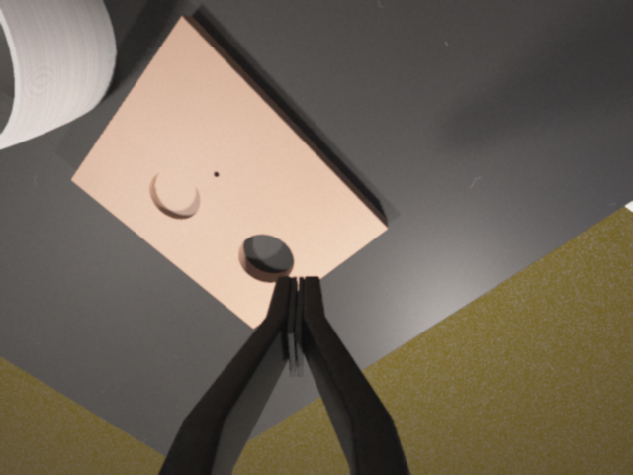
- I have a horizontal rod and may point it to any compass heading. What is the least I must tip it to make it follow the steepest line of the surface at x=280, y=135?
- 0°
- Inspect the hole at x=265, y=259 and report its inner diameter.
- 1.8 inches
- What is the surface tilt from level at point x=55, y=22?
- 88°
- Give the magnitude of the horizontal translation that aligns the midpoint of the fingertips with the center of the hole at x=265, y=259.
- 2.7 inches
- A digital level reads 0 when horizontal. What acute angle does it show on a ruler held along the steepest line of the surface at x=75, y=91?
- 87°
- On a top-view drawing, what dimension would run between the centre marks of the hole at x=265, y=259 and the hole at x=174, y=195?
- 3.3 inches
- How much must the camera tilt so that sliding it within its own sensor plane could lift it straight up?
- 60°
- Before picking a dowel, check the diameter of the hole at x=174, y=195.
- 1.6 inches
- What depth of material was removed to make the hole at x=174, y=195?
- 0.2 inches
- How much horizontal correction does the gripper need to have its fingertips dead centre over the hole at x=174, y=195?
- 4.5 inches
